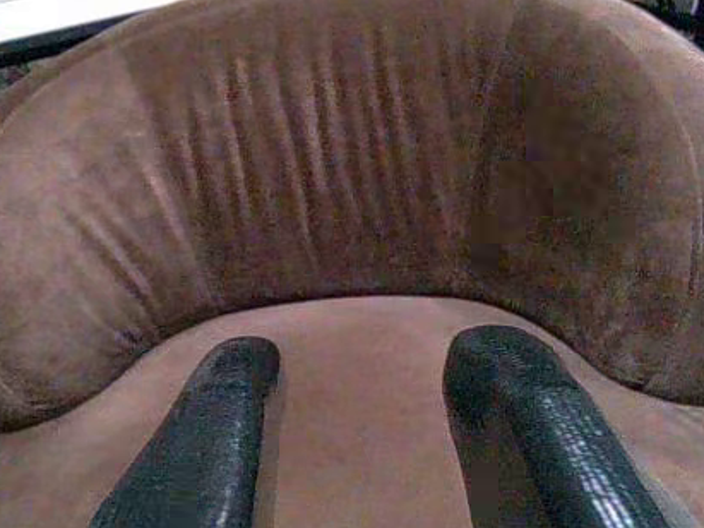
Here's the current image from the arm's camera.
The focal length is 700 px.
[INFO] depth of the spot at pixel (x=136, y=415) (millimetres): 706
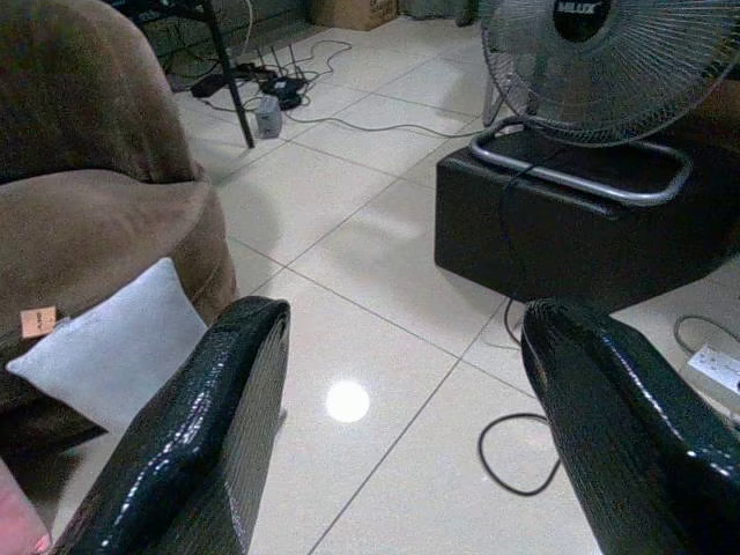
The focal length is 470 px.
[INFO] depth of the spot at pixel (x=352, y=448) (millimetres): 874
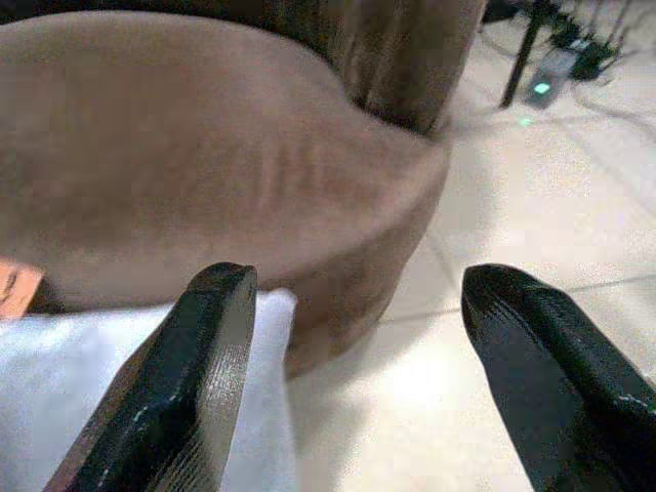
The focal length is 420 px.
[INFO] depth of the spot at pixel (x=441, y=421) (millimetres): 599
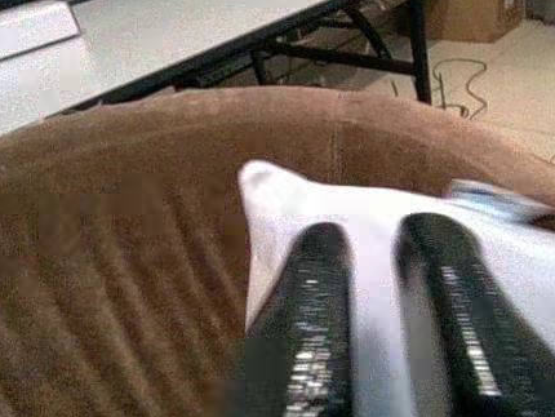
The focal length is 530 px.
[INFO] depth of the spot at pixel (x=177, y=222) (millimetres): 466
